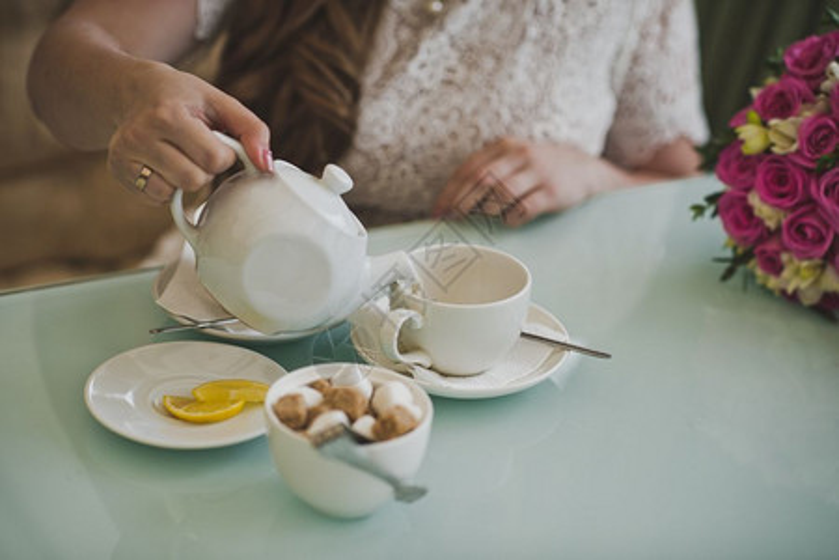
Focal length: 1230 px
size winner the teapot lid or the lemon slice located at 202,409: the teapot lid
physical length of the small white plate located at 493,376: 15.0 cm
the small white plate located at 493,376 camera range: 93.0 cm
